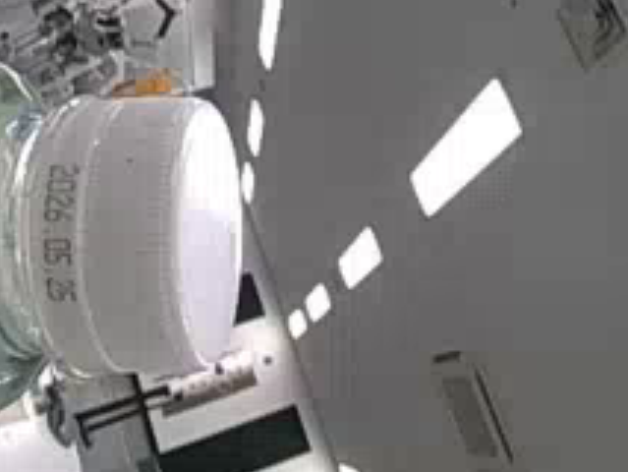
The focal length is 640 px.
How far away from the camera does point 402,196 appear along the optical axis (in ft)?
13.59

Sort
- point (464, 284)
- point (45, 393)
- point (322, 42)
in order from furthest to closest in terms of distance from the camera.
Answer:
point (322, 42), point (464, 284), point (45, 393)

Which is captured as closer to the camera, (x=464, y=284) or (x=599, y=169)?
(x=599, y=169)

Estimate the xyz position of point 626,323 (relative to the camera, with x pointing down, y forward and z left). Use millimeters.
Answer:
(338, 2512, -1213)

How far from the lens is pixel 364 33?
3.97m

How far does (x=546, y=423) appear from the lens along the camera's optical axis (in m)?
3.32

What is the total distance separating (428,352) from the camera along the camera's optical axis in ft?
14.91

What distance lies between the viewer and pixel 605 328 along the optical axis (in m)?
2.64

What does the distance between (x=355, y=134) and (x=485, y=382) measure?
1.91 meters

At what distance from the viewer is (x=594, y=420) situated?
9.569ft

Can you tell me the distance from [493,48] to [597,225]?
88.0 cm

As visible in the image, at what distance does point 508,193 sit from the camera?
3027mm

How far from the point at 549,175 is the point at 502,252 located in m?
0.64

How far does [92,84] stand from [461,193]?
3.21 m

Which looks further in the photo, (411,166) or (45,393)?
(411,166)

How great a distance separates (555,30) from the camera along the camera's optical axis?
2.37 m

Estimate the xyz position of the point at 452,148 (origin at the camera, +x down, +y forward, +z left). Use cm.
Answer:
(-45.9, 338.7, -72.6)

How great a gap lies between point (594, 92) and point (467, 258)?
1472 mm

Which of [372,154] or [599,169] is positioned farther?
[372,154]

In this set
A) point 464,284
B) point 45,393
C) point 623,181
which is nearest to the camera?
point 45,393

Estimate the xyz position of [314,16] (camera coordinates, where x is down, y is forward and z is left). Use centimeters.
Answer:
(-161.3, 467.6, 0.4)

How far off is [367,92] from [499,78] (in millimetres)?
1502

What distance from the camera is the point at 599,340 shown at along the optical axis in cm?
270.4
